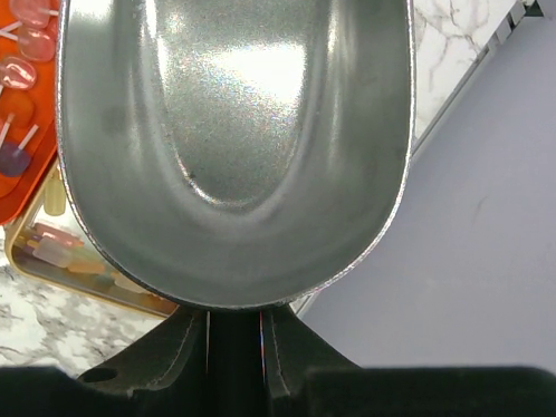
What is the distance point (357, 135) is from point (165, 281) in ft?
0.192

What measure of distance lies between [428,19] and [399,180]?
424 mm

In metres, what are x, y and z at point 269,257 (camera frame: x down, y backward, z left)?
(0.012, -0.111, 0.002)

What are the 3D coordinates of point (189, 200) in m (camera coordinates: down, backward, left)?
(-0.002, -0.113, 0.023)

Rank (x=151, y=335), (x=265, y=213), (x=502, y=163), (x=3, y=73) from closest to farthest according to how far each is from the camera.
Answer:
(x=151, y=335) < (x=265, y=213) < (x=3, y=73) < (x=502, y=163)

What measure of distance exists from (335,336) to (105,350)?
0.254m

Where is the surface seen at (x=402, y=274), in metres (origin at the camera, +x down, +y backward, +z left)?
(0.075, -0.495, -0.139)

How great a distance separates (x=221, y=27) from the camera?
10.8 centimetres

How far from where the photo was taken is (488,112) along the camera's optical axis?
0.546m

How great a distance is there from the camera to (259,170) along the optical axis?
0.385 ft

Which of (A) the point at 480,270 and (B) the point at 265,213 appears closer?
(B) the point at 265,213

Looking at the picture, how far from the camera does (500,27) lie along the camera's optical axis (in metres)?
0.539

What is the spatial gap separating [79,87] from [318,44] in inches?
2.26

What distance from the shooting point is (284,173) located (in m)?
0.118

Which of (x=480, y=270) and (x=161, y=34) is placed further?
(x=480, y=270)

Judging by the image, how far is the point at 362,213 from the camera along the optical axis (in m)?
0.107

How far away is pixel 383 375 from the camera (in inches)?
1.33

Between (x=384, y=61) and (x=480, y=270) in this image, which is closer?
(x=384, y=61)

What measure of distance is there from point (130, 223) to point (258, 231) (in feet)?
0.108

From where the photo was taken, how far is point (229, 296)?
0.338ft

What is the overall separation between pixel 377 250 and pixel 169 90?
45.3cm

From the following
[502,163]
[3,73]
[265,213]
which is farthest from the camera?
[502,163]

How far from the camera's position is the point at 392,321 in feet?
1.552
